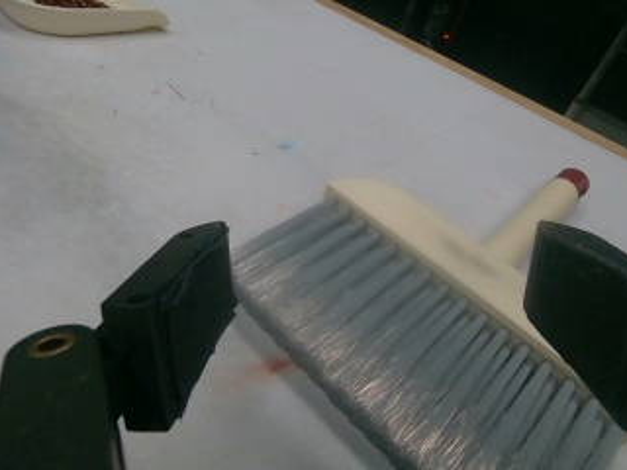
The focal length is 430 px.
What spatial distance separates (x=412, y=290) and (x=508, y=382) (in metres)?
0.049

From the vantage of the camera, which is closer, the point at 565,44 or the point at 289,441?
the point at 289,441

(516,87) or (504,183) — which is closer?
(504,183)

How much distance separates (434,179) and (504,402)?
163 millimetres

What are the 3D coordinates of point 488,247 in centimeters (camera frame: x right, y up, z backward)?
(8.9, -0.6, -20.8)

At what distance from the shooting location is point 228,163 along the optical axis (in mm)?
242

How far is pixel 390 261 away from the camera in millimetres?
185

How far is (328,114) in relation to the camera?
0.310 meters

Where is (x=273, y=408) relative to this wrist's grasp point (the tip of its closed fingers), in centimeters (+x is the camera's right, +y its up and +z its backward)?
(-3.1, -5.4, -3.8)

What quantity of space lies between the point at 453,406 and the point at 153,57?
0.308 m

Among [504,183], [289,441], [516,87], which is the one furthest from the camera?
[516,87]

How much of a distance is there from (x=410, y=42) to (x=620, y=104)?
1217 millimetres

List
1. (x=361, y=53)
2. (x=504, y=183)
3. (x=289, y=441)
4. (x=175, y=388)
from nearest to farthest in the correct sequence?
1. (x=175, y=388)
2. (x=289, y=441)
3. (x=504, y=183)
4. (x=361, y=53)

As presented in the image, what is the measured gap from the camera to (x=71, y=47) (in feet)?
1.001

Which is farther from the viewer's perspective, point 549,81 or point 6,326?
point 549,81

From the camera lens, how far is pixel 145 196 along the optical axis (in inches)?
8.28

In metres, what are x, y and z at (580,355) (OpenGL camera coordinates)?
(0.052, -0.023, -0.078)

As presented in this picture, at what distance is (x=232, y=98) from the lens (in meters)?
0.298

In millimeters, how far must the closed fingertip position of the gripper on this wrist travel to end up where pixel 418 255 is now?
76

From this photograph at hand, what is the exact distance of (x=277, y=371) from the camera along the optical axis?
0.159 meters

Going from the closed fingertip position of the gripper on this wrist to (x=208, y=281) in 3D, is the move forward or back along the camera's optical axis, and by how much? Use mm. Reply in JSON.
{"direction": "back", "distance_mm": 25}

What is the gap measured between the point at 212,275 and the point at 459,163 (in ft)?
0.814

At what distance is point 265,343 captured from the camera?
16.6cm

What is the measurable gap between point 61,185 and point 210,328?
15.6cm

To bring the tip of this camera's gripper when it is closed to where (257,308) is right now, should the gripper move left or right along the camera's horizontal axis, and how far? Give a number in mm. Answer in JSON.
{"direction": "left", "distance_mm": 38}

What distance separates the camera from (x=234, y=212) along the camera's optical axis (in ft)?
0.701

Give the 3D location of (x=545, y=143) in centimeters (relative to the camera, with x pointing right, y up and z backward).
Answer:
(20.1, 7.9, -35.3)
